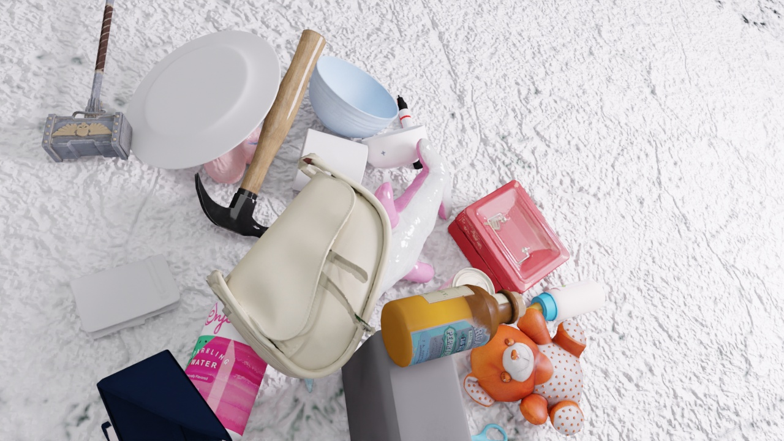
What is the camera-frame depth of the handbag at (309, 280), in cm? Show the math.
Opposite edges: (374, 196), (253, 349)
True size across the view ≈ 22.1 cm
Apparent size = √((374 - 253)² + (349 - 196)²) = 195 px
Focal length ≈ 560 px
Depth = focal length × true size / apparent size = 560 × 22.1 / 195 = 63.5 cm
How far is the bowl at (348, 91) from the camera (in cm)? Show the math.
Opposite edges: (312, 74), (388, 125)
True size across the view ≈ 14.6 cm
Apparent size = √((388 - 312)² + (125 - 74)²) = 92 px
Depth = focal length × true size / apparent size = 560 × 14.6 / 92 = 88.9 cm
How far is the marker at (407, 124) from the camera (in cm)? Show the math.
Opposite edges: (400, 96), (418, 169)
True size across the view ≈ 12.8 cm
Apparent size = √((418 - 400)² + (169 - 96)²) = 75 px
Depth = focal length × true size / apparent size = 560 × 12.8 / 75 = 95.6 cm
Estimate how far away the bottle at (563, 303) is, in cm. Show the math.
Opposite edges: (531, 305), (601, 285)
True size across the view ≈ 11.4 cm
Apparent size = √((601 - 531)² + (305 - 285)²) = 73 px
Depth = focal length × true size / apparent size = 560 × 11.4 / 73 = 87.5 cm
